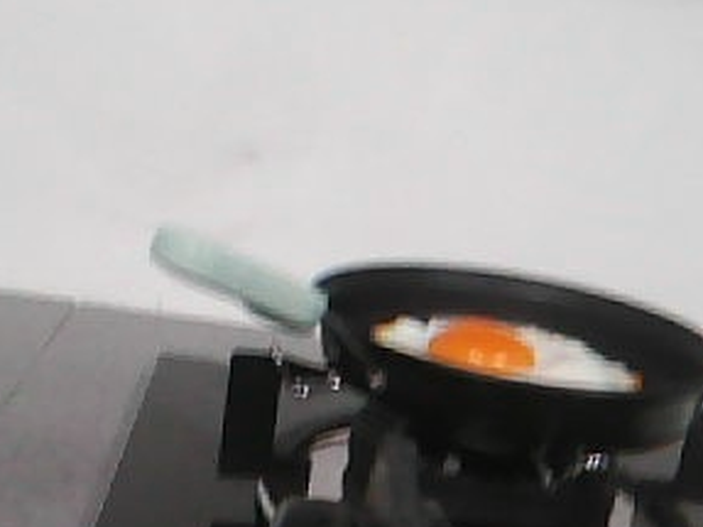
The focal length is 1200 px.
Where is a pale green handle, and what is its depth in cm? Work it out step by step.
Location: (285, 302)
Opposite edges: (154, 235), (319, 317)
Size in pixels = sqrt((319 - 154)^2 + (317 - 235)^2) = 184 px
True size ≈ 6.2 cm
Distance = focal length * true size / size in pixels = 1200 * 6.2 / 184 = 40.4 cm
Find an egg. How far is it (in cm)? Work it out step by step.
Location: (493, 346)
Opposite edges: (377, 324), (639, 376)
Size in pixels = sqrt((639 - 377)^2 + (376 - 324)^2) = 267 px
True size ≈ 10.9 cm
Distance = focal length * true size / size in pixels = 1200 * 10.9 / 267 = 49.0 cm
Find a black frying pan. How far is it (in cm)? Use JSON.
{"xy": [476, 413], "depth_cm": 40.0}
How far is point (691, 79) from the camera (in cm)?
73.0
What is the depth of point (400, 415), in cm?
42.2
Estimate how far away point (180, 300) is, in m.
0.748
